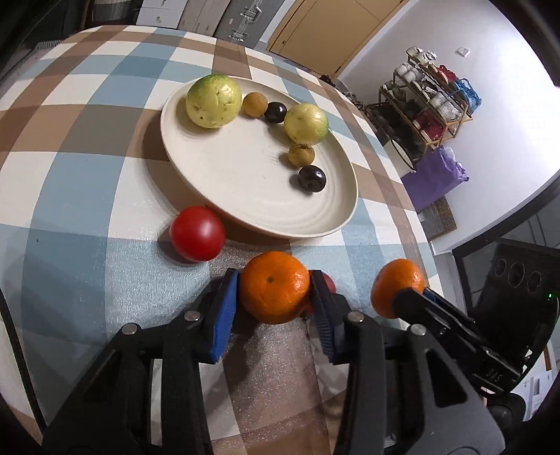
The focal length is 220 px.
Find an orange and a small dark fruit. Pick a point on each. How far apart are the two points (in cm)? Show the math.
Orange: at (275, 280), depth ≈ 10.6 cm
Small dark fruit: at (312, 177), depth ≈ 18.7 cm
Offset across the image ≈ 7.5 cm
Depth offset = 18.7 - 10.6 = 8.1 cm
Straight-line distance = √(offset across the image² + depth offset²) = √(7.5² + 8.1²) = 11.0 cm
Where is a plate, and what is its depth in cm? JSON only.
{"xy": [236, 165], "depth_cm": 17.5}
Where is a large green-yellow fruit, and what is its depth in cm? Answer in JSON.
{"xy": [212, 100], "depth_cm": 14.2}
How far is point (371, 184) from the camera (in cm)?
29.8
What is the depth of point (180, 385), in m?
0.043
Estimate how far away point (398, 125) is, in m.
1.379
